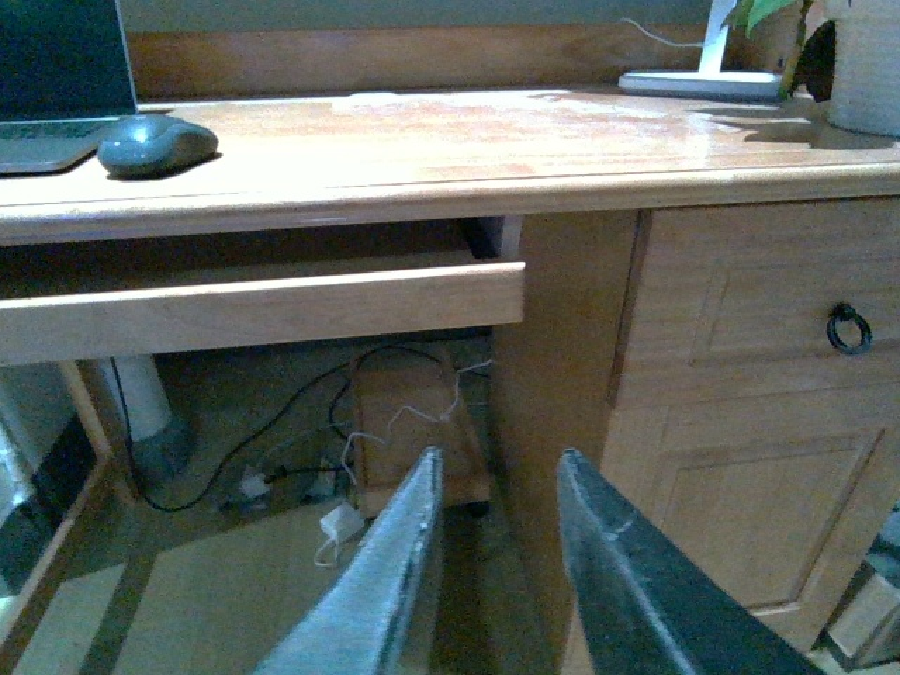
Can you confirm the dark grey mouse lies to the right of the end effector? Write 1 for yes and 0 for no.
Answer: 0
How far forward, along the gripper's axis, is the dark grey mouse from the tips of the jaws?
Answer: Approx. 33.6cm.
